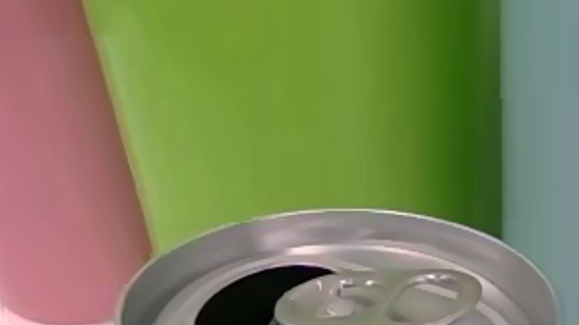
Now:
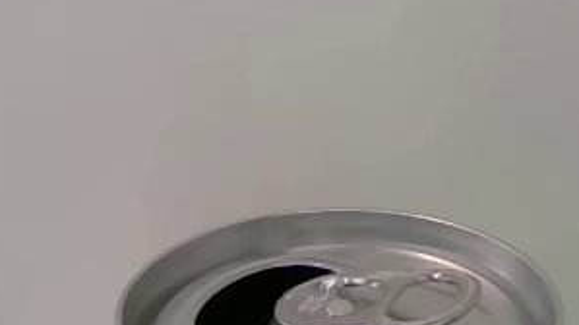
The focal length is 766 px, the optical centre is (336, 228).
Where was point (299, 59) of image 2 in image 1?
out of view
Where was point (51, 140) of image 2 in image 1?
out of view
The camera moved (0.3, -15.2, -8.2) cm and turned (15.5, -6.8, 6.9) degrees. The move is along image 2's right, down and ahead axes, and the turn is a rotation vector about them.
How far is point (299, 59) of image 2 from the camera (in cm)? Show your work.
In image 1: out of view, so can't triangulate
Estimated depth ≈ 42.8 cm
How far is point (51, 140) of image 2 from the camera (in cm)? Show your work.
In image 1: out of view, so can't triangulate
Estimated depth ≈ 59.9 cm
